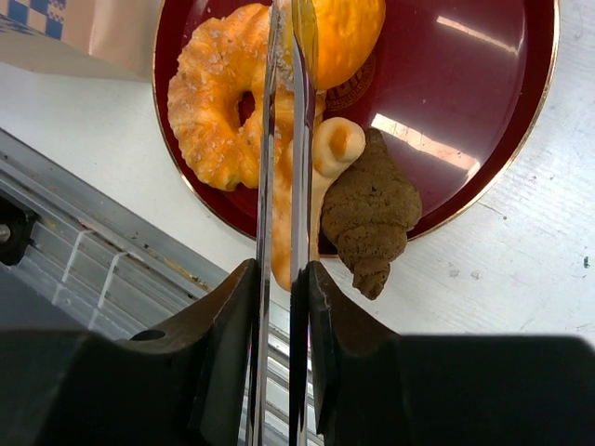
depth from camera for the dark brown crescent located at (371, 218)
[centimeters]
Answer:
24
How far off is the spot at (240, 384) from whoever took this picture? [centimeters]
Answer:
11
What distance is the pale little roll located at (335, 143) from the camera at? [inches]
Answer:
9
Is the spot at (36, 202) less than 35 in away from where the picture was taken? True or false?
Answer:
True.
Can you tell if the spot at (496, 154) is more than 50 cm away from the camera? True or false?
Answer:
False.
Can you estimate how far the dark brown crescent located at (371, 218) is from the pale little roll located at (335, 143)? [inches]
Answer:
2
